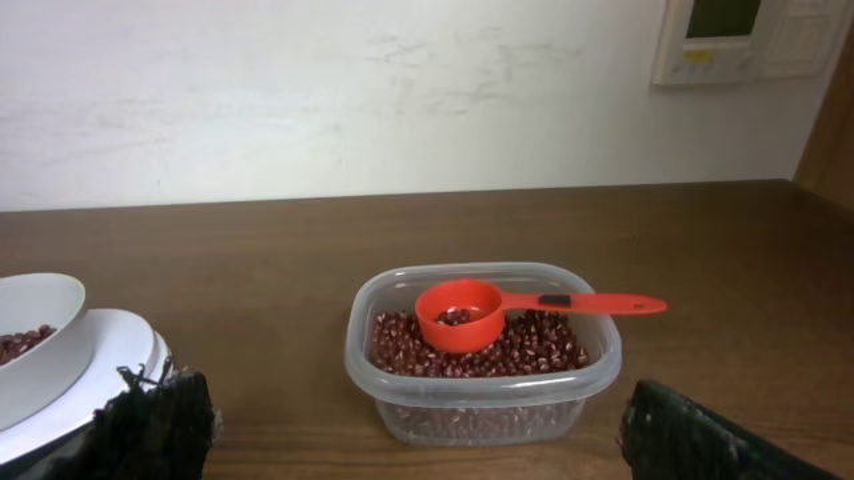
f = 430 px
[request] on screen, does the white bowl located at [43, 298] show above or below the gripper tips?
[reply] Above
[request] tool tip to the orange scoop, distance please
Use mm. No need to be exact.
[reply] 216 mm
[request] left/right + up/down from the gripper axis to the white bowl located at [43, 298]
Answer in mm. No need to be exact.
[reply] Left 275 mm, down 96 mm
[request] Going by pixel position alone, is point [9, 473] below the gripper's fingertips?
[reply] Yes
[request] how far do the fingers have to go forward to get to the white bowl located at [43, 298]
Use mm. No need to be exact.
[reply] 189 mm
